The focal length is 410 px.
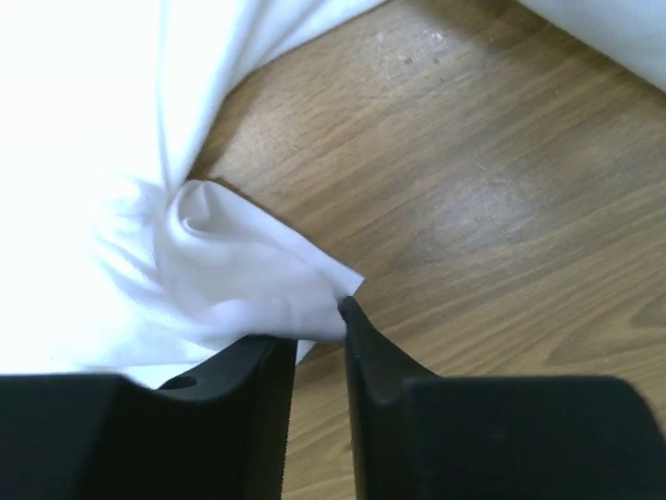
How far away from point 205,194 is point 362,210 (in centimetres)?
5.2

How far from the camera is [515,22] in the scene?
12.5cm

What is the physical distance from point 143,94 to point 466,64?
9.6 centimetres

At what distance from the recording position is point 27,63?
10.8 centimetres

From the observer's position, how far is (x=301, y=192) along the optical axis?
0.139 meters

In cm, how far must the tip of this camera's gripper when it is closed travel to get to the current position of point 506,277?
7.0

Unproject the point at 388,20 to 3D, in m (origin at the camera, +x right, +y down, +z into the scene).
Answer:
(0.016, -0.072, 0.124)

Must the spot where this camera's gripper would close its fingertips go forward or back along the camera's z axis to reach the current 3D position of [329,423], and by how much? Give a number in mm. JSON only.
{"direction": "forward", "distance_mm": 19}

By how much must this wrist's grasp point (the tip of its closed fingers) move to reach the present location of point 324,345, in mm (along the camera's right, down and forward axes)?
(2, 16, 8)

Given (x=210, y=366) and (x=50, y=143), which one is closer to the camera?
(x=210, y=366)

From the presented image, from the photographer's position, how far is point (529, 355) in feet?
0.526

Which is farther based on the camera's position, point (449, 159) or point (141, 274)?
point (449, 159)

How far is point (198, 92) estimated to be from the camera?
0.104 meters

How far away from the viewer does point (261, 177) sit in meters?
0.138

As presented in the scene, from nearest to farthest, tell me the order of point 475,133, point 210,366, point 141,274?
point 210,366, point 141,274, point 475,133

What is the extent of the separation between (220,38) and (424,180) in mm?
76

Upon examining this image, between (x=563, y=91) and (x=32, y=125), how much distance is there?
159mm

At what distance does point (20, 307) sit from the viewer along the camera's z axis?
0.117 metres

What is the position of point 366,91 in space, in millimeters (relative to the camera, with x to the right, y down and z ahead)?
(10, -52, 130)

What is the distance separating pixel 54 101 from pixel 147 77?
2.9cm

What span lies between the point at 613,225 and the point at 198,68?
14.6 centimetres

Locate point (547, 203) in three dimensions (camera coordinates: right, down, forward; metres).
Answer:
(0.074, -0.018, 0.142)

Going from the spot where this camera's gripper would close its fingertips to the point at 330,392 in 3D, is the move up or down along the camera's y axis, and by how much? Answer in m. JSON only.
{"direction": "down", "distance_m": 0.036}

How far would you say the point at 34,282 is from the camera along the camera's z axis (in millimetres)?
115

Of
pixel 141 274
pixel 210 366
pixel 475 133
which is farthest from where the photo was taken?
pixel 475 133

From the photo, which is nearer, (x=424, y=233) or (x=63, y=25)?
(x=63, y=25)

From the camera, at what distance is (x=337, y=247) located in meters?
0.145
